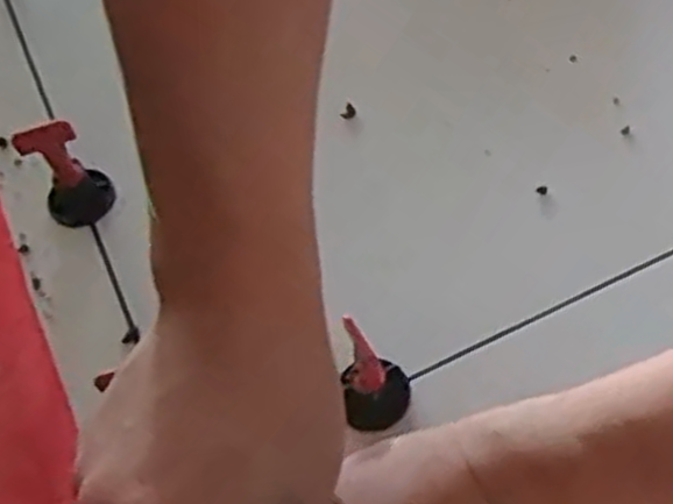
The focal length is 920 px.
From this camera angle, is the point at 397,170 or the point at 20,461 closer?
the point at 20,461

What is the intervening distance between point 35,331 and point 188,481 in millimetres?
173

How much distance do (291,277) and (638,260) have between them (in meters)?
0.184

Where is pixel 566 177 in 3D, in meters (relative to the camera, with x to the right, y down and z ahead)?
(0.106, -0.034, 0.419)

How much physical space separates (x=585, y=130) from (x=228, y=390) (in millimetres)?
242

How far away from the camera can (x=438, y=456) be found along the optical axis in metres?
0.301

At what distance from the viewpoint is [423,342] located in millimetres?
382

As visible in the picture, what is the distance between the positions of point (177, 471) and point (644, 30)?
340 millimetres

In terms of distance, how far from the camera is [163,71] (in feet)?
0.862

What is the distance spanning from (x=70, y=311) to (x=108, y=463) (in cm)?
14.5

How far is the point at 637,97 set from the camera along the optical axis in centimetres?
44.1

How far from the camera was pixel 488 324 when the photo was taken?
385mm

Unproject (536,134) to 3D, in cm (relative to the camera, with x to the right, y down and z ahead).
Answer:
(9.6, -5.6, 43.6)

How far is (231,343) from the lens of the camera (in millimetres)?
270

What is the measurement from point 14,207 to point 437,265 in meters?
0.203

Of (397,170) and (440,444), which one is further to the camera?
(397,170)

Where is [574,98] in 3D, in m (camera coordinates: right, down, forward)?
(0.117, -0.076, 0.447)

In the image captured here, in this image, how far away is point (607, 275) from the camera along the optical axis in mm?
391

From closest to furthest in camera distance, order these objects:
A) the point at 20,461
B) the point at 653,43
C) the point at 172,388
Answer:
the point at 172,388
the point at 20,461
the point at 653,43

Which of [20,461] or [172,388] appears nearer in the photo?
[172,388]

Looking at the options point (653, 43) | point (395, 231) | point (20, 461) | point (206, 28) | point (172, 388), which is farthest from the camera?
point (653, 43)

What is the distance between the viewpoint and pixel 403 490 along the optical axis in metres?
0.297

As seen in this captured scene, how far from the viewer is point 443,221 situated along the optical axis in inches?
16.30
